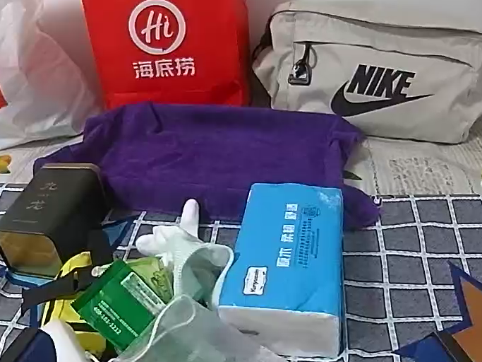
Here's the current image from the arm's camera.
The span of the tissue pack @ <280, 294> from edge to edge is 84 mm.
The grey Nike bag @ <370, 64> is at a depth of 556 mm.
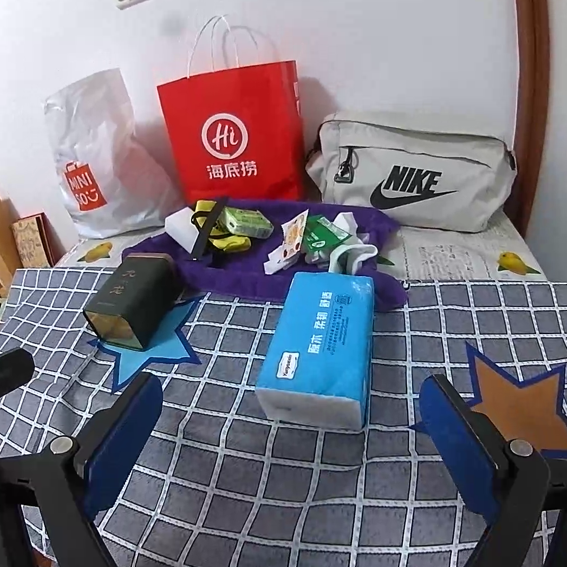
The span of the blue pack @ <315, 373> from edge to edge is 90 mm.
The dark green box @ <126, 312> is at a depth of 347 mm.
